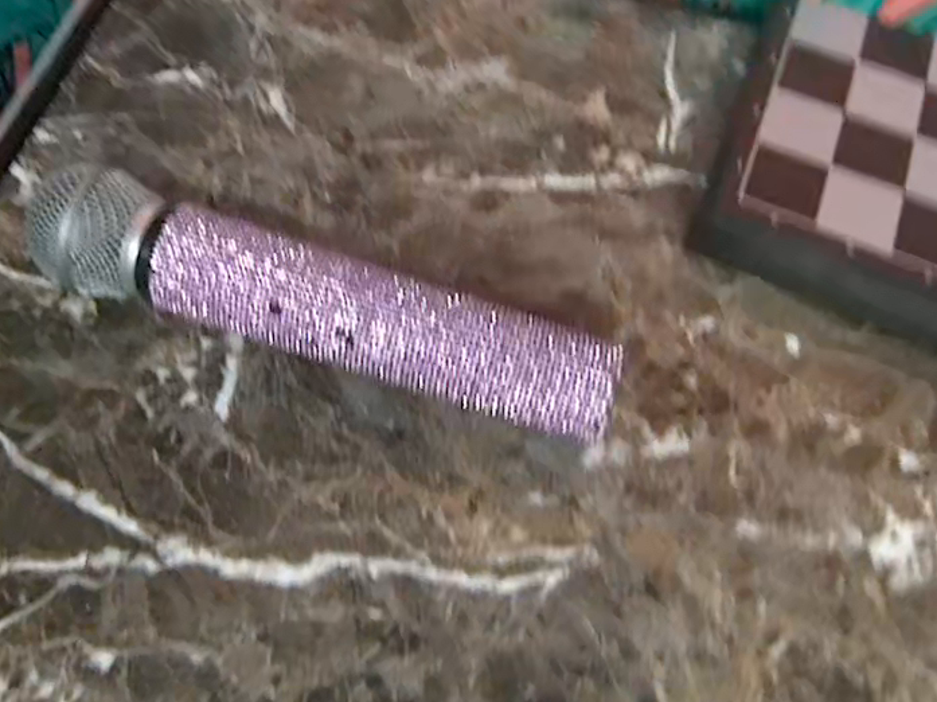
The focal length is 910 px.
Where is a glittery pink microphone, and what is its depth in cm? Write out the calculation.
Location: (352, 318)
Endpoints: (30, 211), (615, 387)
Size in pixels = √((615 - 30)² + (387 - 211)²) = 611 px
True size ≈ 22.8 cm
Depth = focal length · true size / size in pixels = 910 · 22.8 / 611 = 34.0 cm
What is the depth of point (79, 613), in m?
0.319
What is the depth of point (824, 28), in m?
0.433
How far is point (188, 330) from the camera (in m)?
0.375
